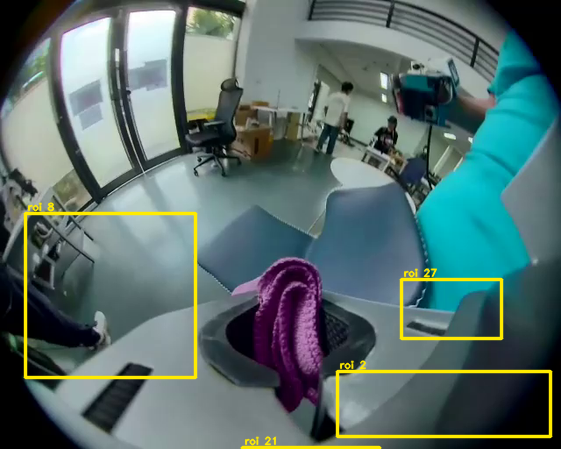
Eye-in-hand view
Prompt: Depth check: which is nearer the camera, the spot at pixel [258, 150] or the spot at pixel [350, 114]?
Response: the spot at pixel [258, 150]

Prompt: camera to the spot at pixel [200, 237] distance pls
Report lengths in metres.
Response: 0.95 m

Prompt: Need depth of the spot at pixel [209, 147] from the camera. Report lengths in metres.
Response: 1.39 m

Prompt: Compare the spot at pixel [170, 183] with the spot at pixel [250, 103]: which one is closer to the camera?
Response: the spot at pixel [170, 183]

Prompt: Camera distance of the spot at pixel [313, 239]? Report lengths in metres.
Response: 0.57 m

